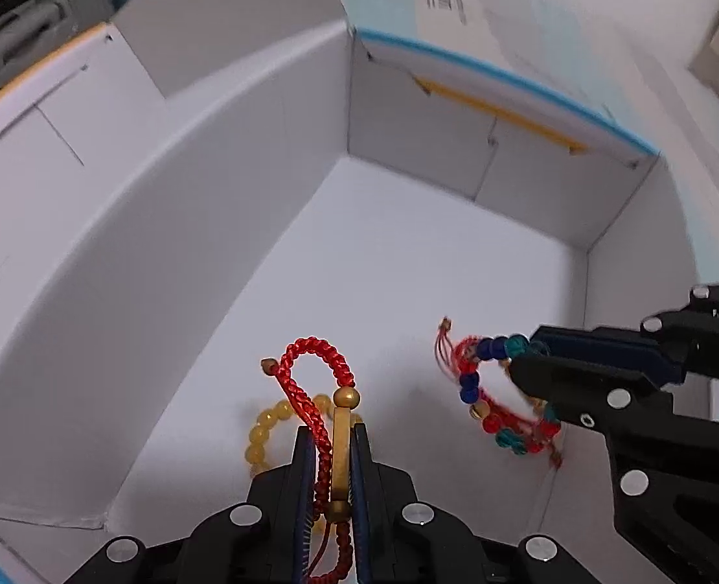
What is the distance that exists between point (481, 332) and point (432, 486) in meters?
0.10

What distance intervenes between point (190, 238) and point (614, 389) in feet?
0.59

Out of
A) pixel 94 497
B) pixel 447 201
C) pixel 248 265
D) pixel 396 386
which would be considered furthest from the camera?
pixel 447 201

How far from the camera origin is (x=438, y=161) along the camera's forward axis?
296 millimetres

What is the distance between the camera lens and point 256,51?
0.27 meters

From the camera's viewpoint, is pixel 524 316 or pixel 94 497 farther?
pixel 524 316

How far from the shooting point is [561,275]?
0.920 ft

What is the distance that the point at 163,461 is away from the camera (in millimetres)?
182

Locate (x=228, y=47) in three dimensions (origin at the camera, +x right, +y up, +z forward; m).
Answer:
(-0.103, 0.211, 0.279)

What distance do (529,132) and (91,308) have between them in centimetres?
27.2

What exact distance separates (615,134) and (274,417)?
0.28 m

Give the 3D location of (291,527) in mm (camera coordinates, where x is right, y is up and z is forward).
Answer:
(-14, -49, 73)

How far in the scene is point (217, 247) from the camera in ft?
0.66

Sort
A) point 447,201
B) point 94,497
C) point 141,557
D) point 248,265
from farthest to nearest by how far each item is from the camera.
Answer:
point 447,201
point 248,265
point 94,497
point 141,557

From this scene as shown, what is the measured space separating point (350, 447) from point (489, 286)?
191mm

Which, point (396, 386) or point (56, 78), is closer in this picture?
point (396, 386)

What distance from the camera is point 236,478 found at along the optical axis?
0.598 feet

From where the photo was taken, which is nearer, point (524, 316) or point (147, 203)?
point (147, 203)

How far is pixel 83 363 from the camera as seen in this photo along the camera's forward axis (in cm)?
12.7

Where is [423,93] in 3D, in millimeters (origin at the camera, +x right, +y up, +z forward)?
(47, 141, 254)

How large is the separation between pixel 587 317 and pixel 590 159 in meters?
0.11

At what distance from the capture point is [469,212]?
0.30 metres

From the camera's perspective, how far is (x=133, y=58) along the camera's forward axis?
1.010 ft
